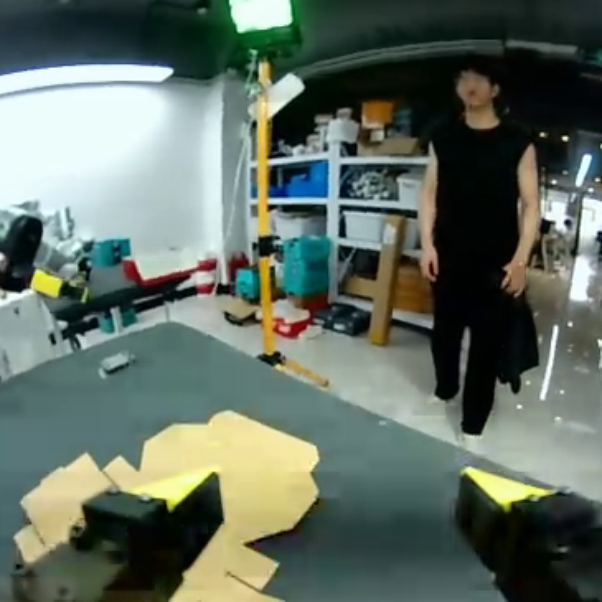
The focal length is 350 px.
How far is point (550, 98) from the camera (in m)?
2.280
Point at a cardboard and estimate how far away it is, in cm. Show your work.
Location: (396, 223)
Edge pixels: (377, 343), (396, 214)
Size in the image = sqrt((396 - 377)^2 + (343 - 214)^2) = 130 px
Actual size: about 97.9 cm
Depth = focal length * actual size / size in the image = 350 * 97.9 / 130 = 263.6 cm
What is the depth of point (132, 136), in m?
2.430
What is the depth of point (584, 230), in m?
3.891
